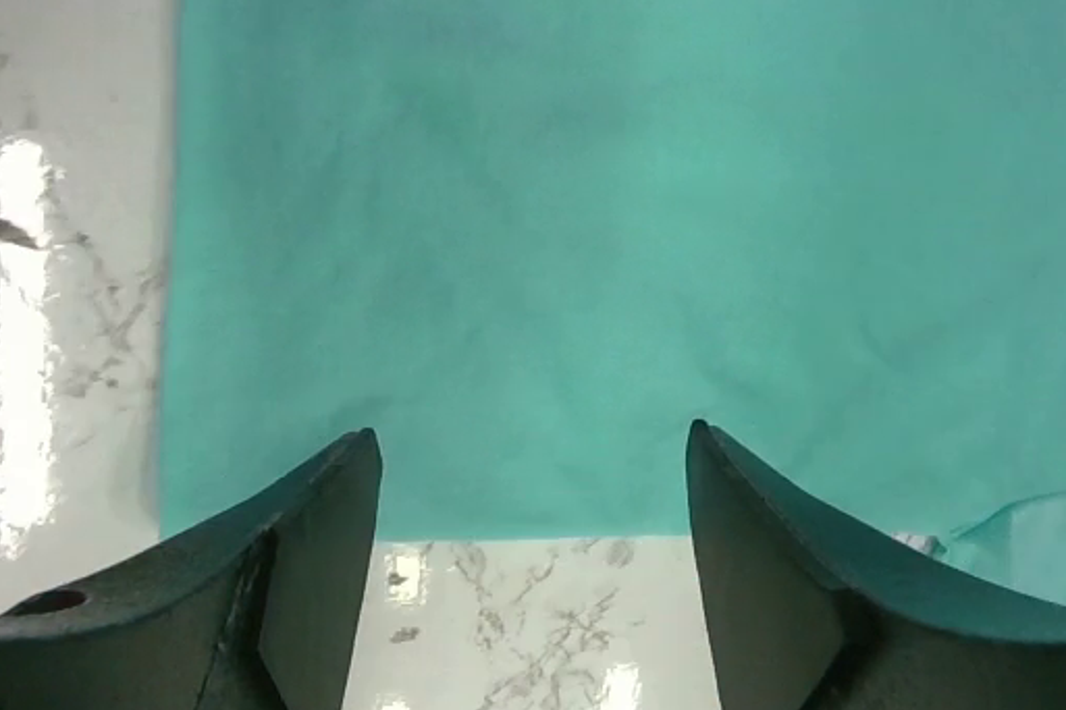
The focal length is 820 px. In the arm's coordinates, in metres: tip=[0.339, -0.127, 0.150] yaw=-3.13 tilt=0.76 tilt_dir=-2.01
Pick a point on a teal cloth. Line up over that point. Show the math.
Teal cloth: pixel (593, 148)
Going straight down, the gripper lands at: (378, 323)
Error right in the picture ~ 0.079 m
Error up in the picture ~ 0.058 m
Picture right, in the arm's axes = (cos(yaw), sin(yaw)) = (cos(-3.13), sin(-3.13)) = (-1.000, -0.012)
Picture up, in the arm's axes = (-sin(yaw), cos(yaw)) = (0.012, -1.000)
Move = error right * picture right + error up * picture up = 0.079 * (-1.000, -0.012) + 0.058 * (0.012, -1.000) = (-0.078, -0.059) m
Target = tip + move = (0.339, -0.127) + (-0.078, -0.059) = (0.261, -0.186) m
Length of the move = sqrt((-0.078)**2 + (-0.059)**2) = 0.098 m
Lined up already (within 0.02 m)? 0.098 >= 0.02, so no
